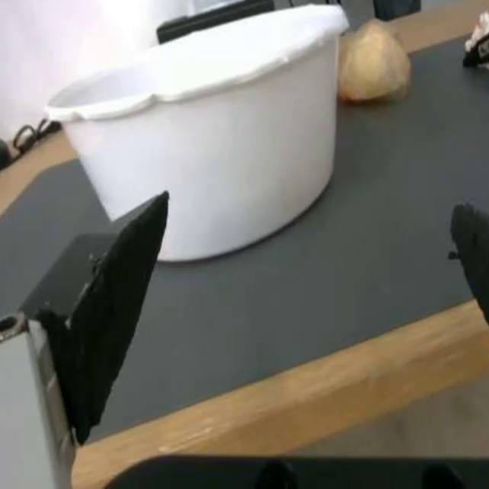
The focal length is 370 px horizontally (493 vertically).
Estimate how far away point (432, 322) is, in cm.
17.3
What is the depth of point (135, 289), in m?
0.105
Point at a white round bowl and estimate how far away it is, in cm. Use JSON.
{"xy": [220, 139], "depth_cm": 20.5}
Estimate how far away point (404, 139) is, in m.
0.318
